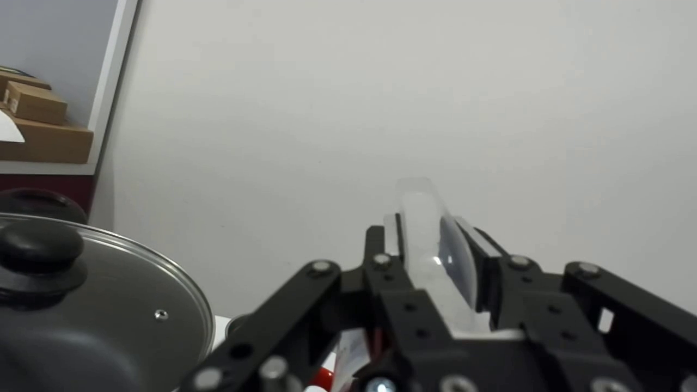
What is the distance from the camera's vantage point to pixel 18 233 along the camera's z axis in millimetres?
248

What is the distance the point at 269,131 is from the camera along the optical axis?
34.99 inches

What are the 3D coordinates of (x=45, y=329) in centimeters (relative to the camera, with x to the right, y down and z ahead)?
(-17.4, 7.6, 22.9)

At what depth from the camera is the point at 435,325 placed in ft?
0.300

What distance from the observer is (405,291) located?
0.343 feet

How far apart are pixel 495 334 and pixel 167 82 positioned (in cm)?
110.0

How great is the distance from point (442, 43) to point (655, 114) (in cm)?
36.1

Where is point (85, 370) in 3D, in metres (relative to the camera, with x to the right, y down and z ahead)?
(-0.146, 0.096, 0.222)

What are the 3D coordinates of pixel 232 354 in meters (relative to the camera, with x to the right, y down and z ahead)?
(-0.026, 0.035, 0.088)

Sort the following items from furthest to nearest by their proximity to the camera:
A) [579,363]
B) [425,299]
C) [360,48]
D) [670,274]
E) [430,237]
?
[360,48]
[670,274]
[430,237]
[425,299]
[579,363]

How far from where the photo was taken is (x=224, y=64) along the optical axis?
94.6 centimetres

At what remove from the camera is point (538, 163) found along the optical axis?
0.678m

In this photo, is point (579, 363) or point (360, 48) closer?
point (579, 363)

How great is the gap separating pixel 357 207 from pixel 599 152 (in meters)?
0.429

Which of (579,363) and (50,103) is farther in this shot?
(50,103)

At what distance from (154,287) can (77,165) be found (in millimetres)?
930

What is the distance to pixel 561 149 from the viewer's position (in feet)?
2.187

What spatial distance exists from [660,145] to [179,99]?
1001mm

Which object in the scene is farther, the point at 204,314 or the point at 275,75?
the point at 275,75

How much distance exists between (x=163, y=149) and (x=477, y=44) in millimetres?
783

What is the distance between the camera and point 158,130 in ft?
3.386

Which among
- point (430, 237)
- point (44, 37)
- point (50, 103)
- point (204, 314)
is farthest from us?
point (44, 37)

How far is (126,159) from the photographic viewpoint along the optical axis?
3.539ft
